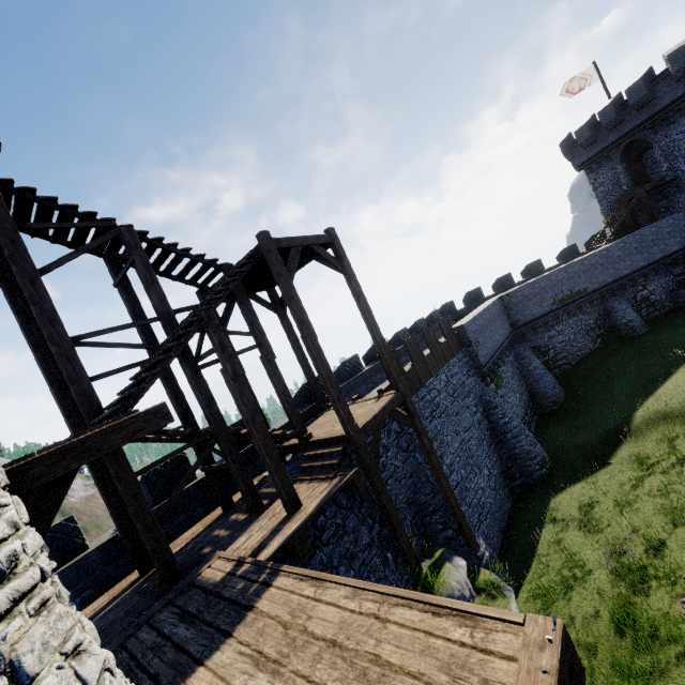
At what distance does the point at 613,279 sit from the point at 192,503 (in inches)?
1210

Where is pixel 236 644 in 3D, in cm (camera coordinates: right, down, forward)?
(-143, 407, 461)

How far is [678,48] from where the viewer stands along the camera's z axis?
73.6 feet

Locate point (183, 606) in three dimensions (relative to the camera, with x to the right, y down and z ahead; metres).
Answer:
(-2.81, 4.66, 6.05)

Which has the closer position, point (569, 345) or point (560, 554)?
point (560, 554)

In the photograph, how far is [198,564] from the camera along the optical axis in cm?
753

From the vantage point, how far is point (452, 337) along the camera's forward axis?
18359mm

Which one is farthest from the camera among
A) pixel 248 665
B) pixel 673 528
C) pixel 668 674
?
pixel 673 528

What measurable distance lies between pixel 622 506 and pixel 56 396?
61.2ft

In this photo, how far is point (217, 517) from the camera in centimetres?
980

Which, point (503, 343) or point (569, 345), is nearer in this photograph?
point (503, 343)

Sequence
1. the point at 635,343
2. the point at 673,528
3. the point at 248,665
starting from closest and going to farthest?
the point at 248,665 → the point at 673,528 → the point at 635,343

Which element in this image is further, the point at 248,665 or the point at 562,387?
the point at 562,387

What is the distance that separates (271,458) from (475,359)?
1450 cm

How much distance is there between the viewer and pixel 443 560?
10062 millimetres

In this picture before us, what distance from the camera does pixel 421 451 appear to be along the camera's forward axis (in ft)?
43.8

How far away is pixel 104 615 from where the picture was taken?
7172mm

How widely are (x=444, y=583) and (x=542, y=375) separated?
1931 centimetres

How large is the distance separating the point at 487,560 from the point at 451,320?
62.6 ft

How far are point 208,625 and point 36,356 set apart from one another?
7.04 meters

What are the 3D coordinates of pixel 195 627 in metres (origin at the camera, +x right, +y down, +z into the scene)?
(-2.29, 4.45, 5.34)

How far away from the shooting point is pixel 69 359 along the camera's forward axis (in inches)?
279

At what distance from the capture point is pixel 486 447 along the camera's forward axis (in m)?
17.3
